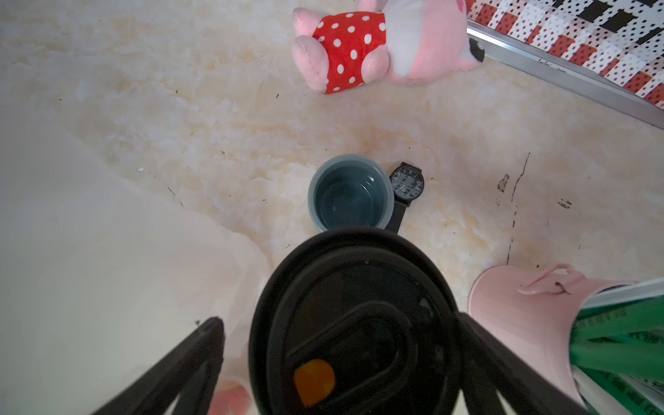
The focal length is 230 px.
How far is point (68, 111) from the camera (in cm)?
29.4
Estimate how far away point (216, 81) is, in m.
0.30
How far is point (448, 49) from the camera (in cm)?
23.4
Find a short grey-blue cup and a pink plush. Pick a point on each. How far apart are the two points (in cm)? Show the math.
Short grey-blue cup: at (351, 193), depth ≈ 26.5 cm
Pink plush: at (404, 45), depth ≈ 22.9 cm
Difference across the image ≈ 14.4 cm
Depth difference = 26.5 - 22.9 = 3.6 cm
Distance = √(difference across the image² + depth difference²) = √(14.4² + 3.6²) = 14.8 cm
